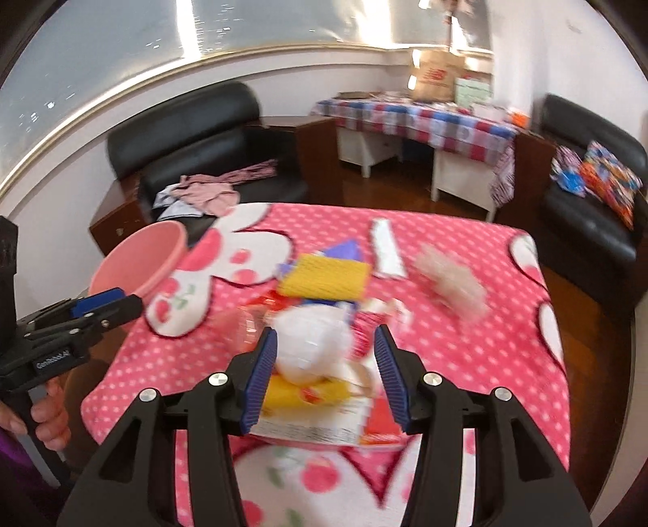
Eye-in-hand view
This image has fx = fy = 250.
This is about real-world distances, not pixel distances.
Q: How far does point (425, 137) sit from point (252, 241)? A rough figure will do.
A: 113 cm
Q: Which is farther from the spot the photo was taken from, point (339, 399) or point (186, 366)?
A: point (186, 366)
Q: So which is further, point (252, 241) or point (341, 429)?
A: point (252, 241)
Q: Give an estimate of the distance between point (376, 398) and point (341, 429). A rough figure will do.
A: 4 cm
